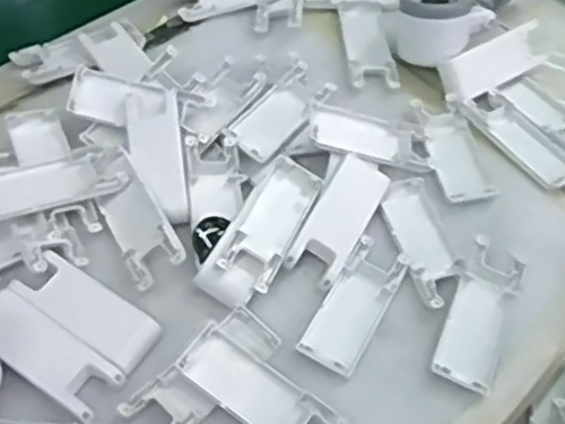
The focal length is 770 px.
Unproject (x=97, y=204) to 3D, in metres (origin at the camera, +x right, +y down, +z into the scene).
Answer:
(-0.130, -0.006, 0.534)

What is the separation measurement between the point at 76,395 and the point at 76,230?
0.387 ft

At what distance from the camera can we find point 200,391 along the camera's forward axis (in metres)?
0.47

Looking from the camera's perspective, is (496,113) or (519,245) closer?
(519,245)

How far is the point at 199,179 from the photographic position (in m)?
0.55

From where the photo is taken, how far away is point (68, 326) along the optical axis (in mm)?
475

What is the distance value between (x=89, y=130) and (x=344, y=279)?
0.21m

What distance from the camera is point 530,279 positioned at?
1.785 ft

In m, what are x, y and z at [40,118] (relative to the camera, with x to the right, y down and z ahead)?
(-0.177, -0.068, 0.552)

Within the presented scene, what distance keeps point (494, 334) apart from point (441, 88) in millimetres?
219

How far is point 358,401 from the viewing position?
0.48 metres

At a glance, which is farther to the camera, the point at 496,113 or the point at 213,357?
the point at 496,113

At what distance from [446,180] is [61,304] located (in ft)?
0.97

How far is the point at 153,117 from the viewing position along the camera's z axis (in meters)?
0.56

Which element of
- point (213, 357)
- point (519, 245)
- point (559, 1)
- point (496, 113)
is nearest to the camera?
point (213, 357)

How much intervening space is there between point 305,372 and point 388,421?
0.06 m

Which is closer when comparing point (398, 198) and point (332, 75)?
point (398, 198)

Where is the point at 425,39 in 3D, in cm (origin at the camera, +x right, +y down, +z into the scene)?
(12.0, -14.6, 65.9)

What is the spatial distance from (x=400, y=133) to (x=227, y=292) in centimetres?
19.7

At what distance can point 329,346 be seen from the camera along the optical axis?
0.50 m

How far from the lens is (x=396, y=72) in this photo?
65.4cm

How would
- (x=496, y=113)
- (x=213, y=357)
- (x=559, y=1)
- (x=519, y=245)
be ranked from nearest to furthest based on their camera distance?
(x=213, y=357) < (x=519, y=245) < (x=496, y=113) < (x=559, y=1)

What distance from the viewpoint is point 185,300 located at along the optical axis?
0.52 m
